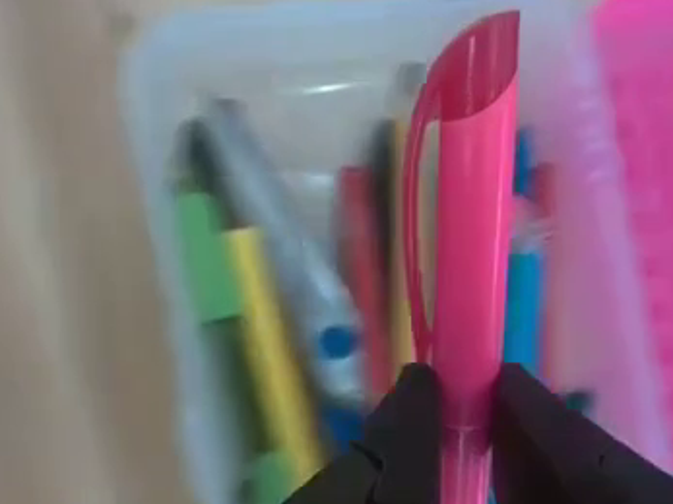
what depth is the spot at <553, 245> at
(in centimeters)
It's about 21.0 cm away.
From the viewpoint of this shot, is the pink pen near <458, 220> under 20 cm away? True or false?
true
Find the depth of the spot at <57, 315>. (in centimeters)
The depth is 18.5 cm.
